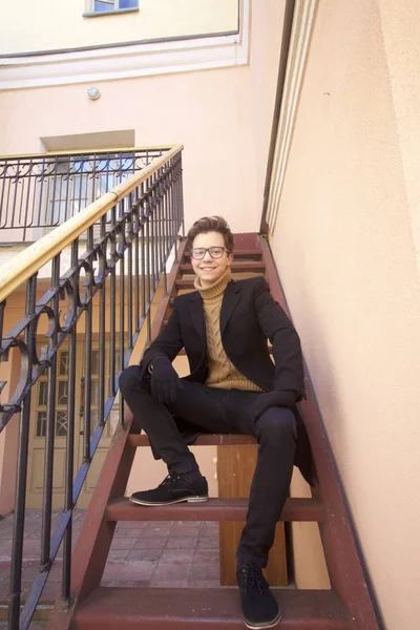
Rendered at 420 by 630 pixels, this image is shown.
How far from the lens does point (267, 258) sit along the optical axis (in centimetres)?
323

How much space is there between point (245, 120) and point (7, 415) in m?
5.32

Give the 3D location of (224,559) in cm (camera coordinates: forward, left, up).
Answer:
(313, -11, -192)

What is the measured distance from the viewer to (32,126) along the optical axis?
5.61 m

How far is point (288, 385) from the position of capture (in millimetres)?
1295

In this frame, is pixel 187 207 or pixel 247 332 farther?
pixel 187 207

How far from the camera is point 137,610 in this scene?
43.6 inches

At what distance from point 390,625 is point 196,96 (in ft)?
19.4

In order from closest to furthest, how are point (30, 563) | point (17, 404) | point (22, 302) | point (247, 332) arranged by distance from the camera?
point (17, 404) < point (247, 332) < point (30, 563) < point (22, 302)

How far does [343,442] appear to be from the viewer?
1.35 meters

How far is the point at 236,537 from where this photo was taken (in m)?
3.19

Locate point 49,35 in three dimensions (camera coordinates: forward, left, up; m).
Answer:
(5.99, 2.41, 4.20)

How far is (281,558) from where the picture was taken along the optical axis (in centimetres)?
331

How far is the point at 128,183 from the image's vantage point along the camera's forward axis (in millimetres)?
1876

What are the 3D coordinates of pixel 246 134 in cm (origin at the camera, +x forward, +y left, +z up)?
(530, -48, 239)

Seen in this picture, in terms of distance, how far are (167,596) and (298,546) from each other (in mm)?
2313

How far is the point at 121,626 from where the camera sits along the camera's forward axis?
42.4 inches

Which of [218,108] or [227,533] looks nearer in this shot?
[227,533]

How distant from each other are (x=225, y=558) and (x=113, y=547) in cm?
116

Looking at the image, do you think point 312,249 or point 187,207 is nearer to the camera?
point 312,249

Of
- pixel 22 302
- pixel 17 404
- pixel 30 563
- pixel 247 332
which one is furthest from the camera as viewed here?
pixel 22 302

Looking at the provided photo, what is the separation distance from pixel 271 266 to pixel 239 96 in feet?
11.5

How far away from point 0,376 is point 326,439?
4311 mm
